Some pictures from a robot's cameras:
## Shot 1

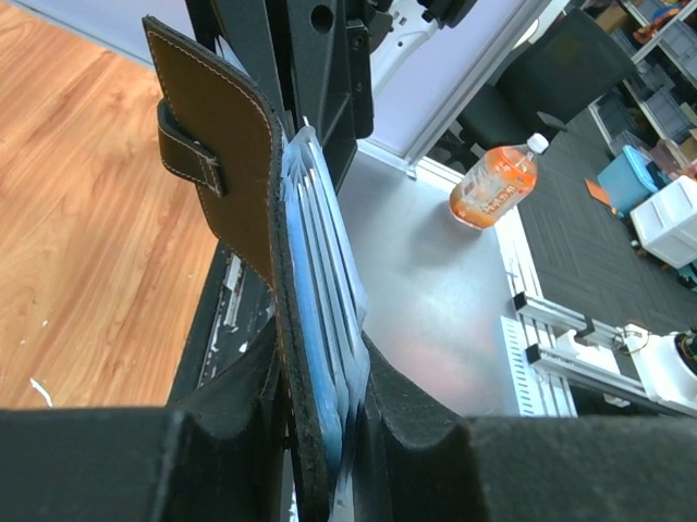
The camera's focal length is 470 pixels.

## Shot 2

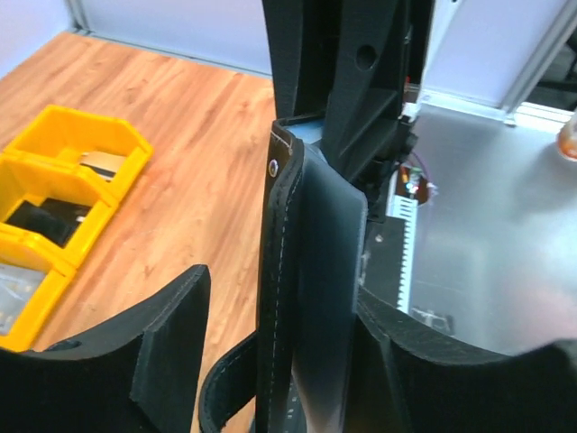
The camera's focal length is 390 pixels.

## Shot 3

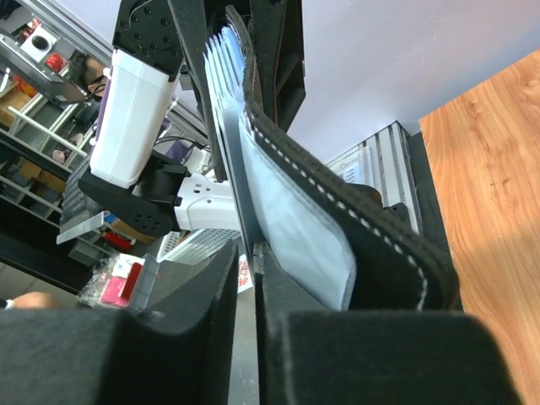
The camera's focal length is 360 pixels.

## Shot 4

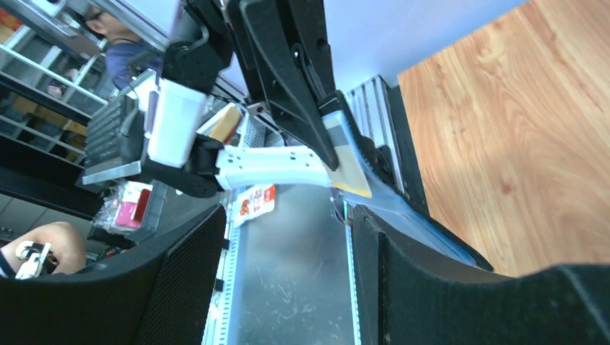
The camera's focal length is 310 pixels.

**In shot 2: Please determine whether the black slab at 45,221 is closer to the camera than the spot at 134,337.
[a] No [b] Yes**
a

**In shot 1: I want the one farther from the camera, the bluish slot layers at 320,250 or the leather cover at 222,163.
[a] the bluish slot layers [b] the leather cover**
b

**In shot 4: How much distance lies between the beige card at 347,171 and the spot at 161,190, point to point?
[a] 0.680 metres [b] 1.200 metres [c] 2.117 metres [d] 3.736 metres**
d

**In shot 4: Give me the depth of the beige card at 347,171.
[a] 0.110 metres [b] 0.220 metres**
b

